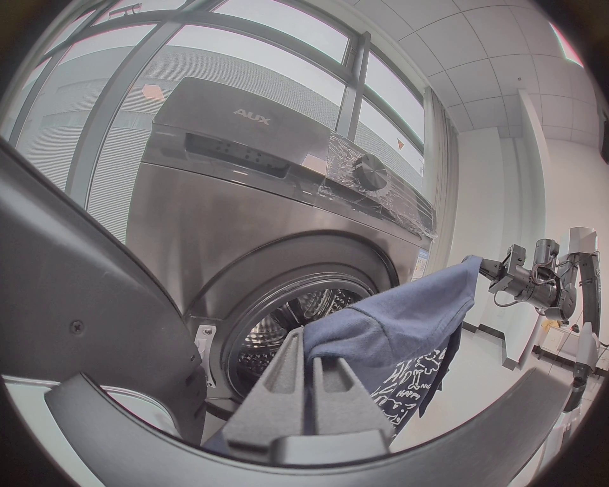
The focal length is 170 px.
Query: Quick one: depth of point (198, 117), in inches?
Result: ~5.0 in
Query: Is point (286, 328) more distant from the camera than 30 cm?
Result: yep
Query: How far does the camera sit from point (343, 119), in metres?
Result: ~1.006 m
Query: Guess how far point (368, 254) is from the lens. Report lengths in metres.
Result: ~0.277 m
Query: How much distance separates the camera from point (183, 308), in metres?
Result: ~0.163 m
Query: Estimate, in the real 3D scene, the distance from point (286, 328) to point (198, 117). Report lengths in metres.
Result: ~0.639 m
